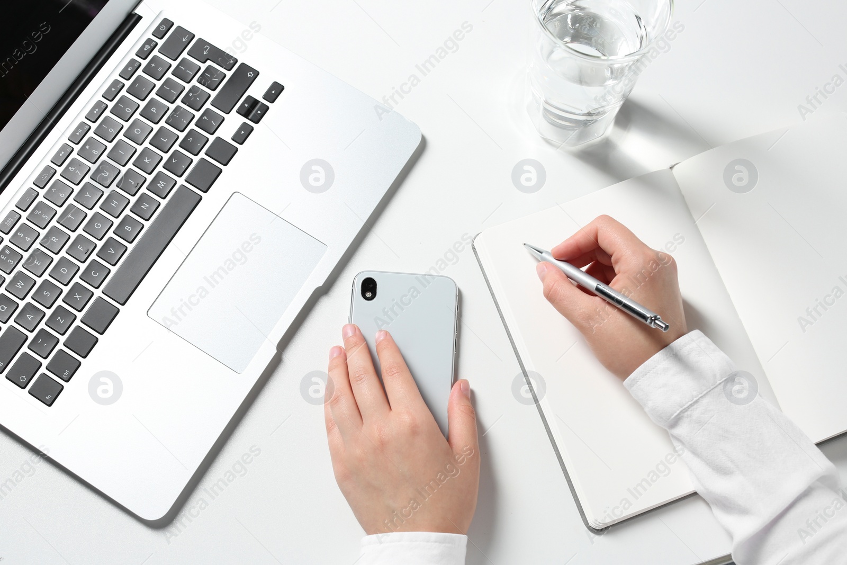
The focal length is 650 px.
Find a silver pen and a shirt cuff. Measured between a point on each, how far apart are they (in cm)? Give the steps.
Silver pen: pixel (600, 289), depth ≈ 44.1 cm
Shirt cuff: pixel (678, 376), depth ≈ 43.9 cm
Difference across the image ≈ 7.8 cm
Depth difference = 44.1 - 43.9 = 0.2 cm
Distance = sqrt(difference across the image^2 + depth difference^2) = sqrt(7.8^2 + 0.2^2) = 7.8 cm
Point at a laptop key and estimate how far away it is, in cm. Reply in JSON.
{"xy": [151, 245], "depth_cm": 45.5}
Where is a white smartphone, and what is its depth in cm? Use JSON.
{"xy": [413, 327], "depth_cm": 47.2}
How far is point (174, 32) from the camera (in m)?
0.489
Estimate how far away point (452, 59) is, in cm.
53.5
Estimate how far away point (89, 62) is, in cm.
48.1
